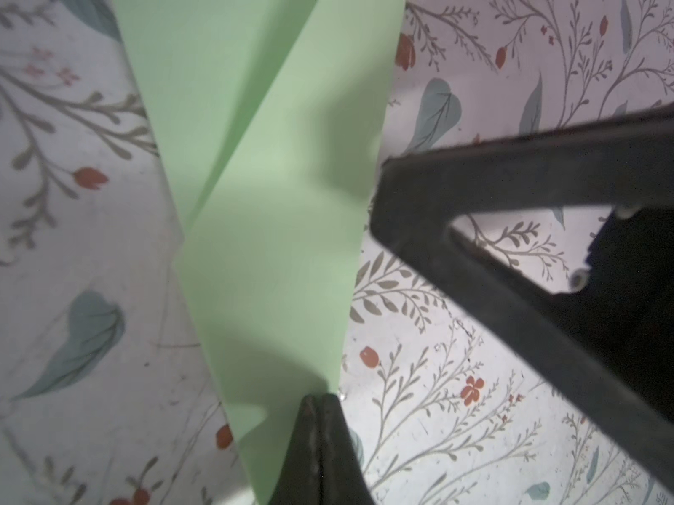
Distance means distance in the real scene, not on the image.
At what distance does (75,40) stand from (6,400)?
8.1 centimetres

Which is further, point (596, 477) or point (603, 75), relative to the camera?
point (596, 477)

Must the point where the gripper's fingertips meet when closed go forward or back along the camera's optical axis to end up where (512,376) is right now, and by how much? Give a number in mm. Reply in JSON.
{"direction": "forward", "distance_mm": 55}

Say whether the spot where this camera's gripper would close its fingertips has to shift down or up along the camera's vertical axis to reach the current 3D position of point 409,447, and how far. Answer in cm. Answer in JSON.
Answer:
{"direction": "down", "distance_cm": 2.8}

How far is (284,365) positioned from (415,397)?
6.2 cm

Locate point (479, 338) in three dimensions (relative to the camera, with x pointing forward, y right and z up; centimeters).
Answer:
(13.5, 6.5, -3.7)

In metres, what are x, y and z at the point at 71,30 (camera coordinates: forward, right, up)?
(0.061, -0.061, 0.048)

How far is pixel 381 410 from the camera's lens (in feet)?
0.371

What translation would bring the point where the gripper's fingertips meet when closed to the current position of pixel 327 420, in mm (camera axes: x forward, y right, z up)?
(-15, 3, 6)

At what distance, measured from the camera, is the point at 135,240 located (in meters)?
0.071

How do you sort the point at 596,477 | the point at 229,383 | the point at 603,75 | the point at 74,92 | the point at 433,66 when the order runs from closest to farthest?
the point at 74,92 < the point at 229,383 < the point at 433,66 < the point at 603,75 < the point at 596,477

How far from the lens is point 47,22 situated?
0.059 m

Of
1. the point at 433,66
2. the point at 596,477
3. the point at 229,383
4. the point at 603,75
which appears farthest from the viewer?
the point at 596,477

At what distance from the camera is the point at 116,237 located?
0.069 metres

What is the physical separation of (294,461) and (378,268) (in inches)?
2.44

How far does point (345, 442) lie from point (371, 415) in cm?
4.4

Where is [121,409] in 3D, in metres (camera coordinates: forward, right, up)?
(0.073, -0.058, -0.040)

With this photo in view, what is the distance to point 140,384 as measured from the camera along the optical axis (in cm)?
7.5

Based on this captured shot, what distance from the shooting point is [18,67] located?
0.058m

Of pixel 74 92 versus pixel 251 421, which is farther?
pixel 251 421

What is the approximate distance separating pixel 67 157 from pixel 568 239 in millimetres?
214

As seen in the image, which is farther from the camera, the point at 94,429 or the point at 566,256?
the point at 566,256

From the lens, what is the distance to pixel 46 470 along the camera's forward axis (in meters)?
0.067

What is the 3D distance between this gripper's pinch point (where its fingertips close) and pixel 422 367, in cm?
4.9

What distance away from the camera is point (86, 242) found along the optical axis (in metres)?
0.066

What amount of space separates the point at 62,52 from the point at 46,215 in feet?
0.116

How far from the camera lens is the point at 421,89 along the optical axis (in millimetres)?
107
